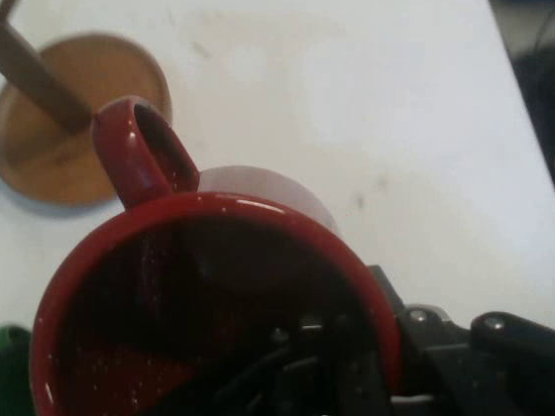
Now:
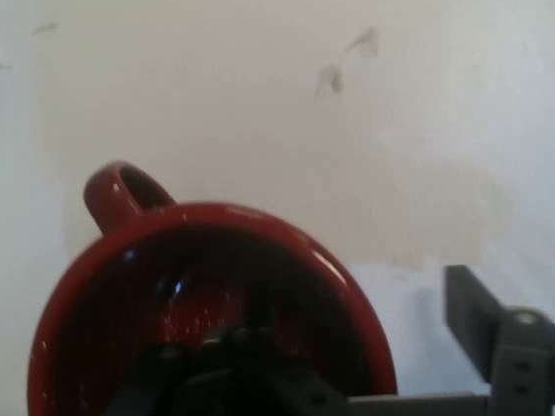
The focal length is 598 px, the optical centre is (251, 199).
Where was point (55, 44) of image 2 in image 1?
[202, 146]
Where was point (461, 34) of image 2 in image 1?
[439, 184]
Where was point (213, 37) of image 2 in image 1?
[296, 159]
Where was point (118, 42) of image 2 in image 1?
[240, 152]
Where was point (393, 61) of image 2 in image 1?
[398, 192]
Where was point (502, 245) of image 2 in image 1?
[446, 307]
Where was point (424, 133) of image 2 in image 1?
[410, 235]
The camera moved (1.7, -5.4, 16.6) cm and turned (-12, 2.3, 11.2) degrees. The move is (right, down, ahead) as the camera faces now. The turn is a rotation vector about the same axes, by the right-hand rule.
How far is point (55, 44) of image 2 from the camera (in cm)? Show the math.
In image 1: (202, 146)
Lens distortion: small
Without the rotation = (202, 146) rotated by (12, -2.3, -11.2) degrees = (153, 29)
Shift in x = 153 - 55 = 98 px
Pixels from centre = 153 - 251 = -98 px
Depth = (focal length · move right - pixels from centre · move ahead) / shift = (598 · 1.7 - (-98) · 16.6) / 98 = (1016.6 - (-1626.8)) / 98 = 2643.4 / 98 = 27.0 cm
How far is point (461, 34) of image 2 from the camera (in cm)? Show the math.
In image 1: (439, 184)
Lens distortion: small
Without the rotation = (439, 184) rotated by (12, -2.3, -11.2) degrees = (400, 23)
Shift in x = 400 - 461 = -61 px
Pixels from centre = 400 - 251 = 149 px
Depth = (focal length · move right - pixels from centre · move ahead) / shift = (598 · 1.7 - 149 · 16.6) / (-61) = (1016.6 - 2473.4) / (-61) = -1456.8 / (-61) = 23.9 cm
